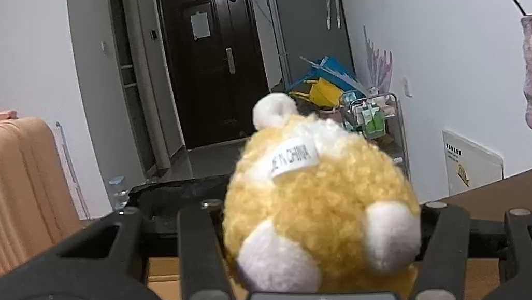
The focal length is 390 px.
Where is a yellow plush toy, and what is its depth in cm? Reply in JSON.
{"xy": [321, 212], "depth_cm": 7.9}
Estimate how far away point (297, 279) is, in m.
0.074
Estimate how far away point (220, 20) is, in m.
4.551
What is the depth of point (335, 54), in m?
2.999
